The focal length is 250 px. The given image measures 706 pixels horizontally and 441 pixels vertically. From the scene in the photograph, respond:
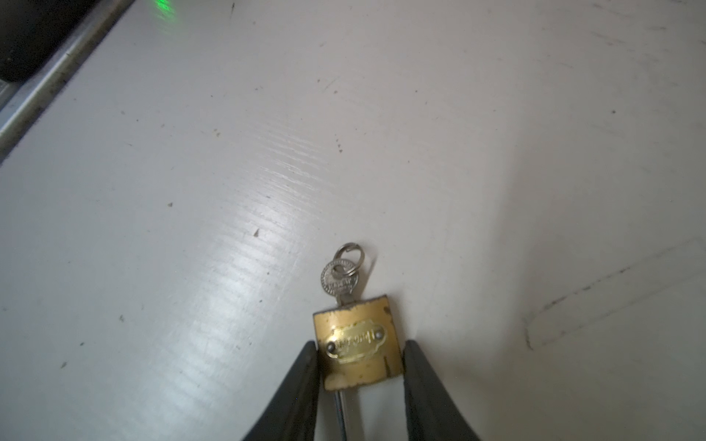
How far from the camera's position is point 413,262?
0.109 m

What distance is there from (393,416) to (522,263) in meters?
0.079

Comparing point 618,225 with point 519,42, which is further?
point 519,42

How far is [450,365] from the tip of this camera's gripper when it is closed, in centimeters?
3.7

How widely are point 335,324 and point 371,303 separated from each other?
0.015 m

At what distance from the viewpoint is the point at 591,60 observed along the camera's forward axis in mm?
134

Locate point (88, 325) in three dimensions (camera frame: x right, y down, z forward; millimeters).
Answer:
(-116, 44, 105)

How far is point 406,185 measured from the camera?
11.7 cm

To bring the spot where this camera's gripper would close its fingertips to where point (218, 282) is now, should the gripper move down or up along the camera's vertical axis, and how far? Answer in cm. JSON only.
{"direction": "up", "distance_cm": 2.3}

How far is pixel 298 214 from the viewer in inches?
4.52

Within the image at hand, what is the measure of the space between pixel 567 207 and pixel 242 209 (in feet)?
0.494

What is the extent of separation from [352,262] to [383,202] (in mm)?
30

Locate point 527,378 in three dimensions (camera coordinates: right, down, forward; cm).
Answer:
(6.5, 6.1, 9.7)

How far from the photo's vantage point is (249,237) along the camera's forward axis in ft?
0.369

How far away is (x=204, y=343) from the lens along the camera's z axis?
102 mm

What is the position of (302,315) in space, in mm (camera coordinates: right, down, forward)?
(-25, 40, 104)

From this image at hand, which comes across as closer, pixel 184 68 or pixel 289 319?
pixel 289 319

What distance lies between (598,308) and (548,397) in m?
0.041

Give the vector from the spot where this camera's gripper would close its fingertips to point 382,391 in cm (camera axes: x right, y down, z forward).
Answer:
(0.9, 1.5, 0.2)

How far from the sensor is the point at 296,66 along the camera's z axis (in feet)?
0.444

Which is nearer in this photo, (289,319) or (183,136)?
(289,319)

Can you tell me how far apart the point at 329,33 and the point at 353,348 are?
0.152 m

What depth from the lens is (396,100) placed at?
0.129 m

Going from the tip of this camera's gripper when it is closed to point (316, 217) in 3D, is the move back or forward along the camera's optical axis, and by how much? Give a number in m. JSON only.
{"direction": "forward", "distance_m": 0.020}

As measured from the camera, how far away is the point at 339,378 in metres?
0.089
